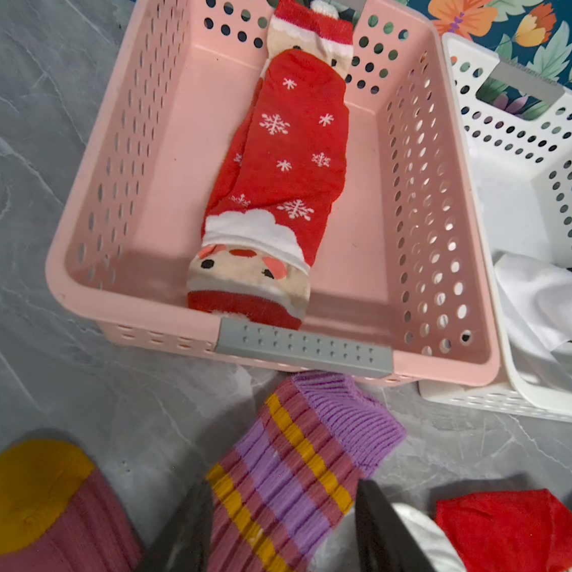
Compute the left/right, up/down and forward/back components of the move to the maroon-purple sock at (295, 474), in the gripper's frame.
0.1 inches right, 3.3 inches down, 2.8 inches forward
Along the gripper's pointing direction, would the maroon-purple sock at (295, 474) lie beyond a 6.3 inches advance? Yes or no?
no
